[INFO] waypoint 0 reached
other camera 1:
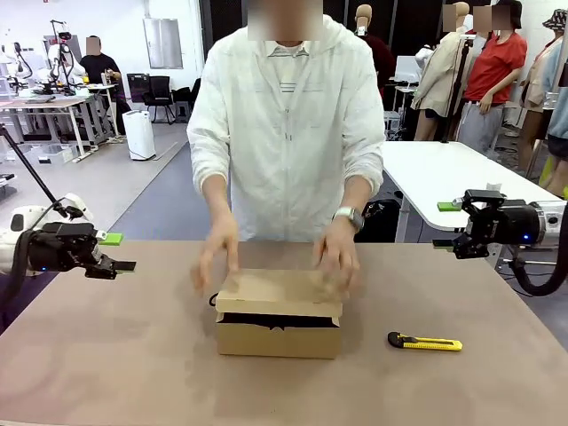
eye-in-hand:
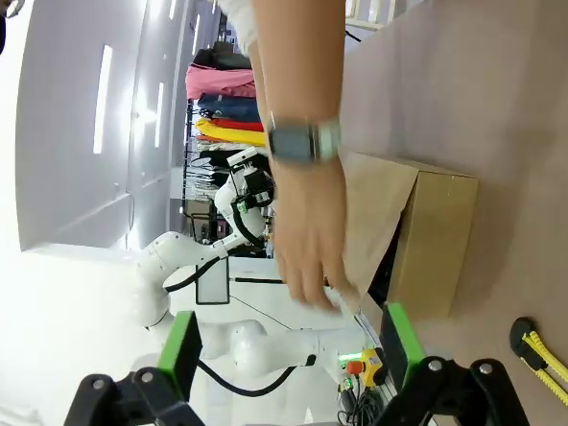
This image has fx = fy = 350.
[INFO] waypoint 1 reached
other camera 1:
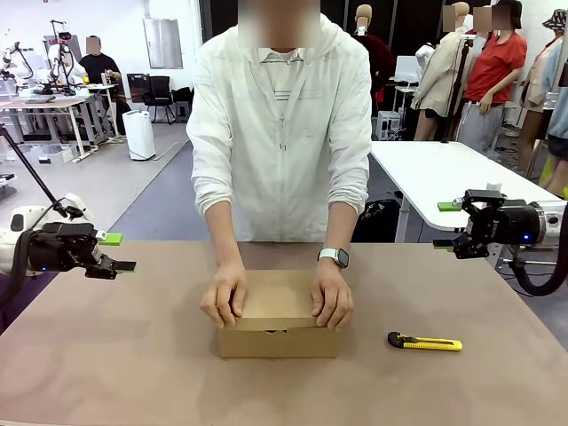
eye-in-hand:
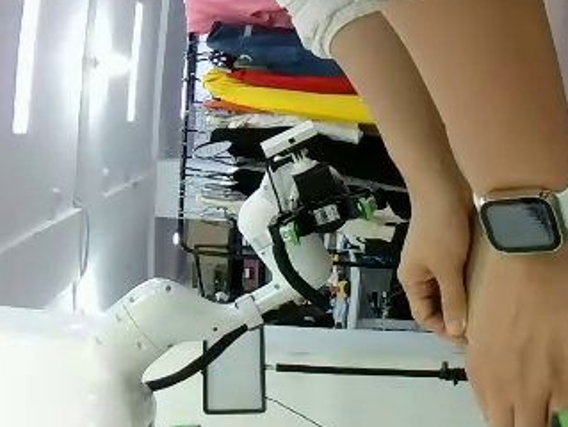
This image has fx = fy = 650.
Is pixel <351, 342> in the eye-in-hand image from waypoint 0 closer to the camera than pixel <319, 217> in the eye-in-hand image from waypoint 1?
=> No.
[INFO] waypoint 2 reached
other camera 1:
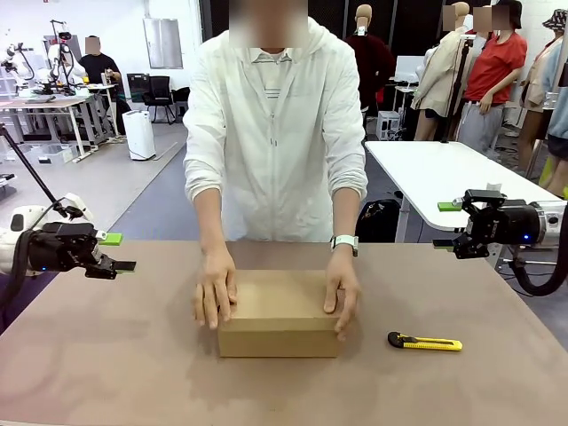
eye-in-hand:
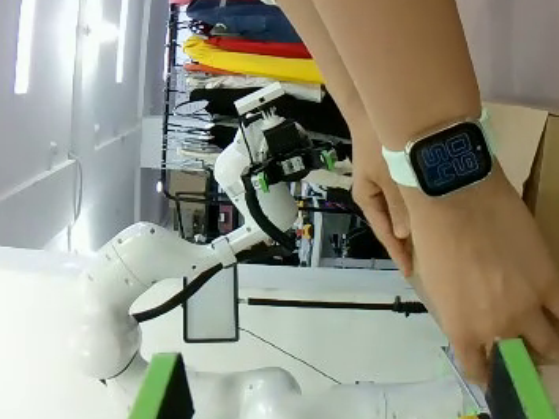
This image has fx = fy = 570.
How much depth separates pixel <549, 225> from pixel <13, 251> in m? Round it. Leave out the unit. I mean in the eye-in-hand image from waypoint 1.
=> 3.0
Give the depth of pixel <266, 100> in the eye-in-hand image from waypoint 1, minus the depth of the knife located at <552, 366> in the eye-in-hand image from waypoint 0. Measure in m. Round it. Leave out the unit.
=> 1.7
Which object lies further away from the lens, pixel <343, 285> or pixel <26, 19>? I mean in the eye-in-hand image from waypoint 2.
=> pixel <26, 19>
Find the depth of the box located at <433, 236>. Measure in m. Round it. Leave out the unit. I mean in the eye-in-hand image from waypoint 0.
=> 0.4
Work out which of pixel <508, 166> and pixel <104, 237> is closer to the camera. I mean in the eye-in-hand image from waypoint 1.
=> pixel <508, 166>
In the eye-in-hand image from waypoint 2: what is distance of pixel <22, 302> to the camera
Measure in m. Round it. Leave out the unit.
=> 2.0
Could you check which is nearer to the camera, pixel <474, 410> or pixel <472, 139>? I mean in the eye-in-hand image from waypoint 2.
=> pixel <472, 139>
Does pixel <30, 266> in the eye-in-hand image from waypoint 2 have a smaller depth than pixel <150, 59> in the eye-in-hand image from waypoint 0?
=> Yes.
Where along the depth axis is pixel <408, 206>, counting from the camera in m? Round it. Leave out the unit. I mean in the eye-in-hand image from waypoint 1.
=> 2.1
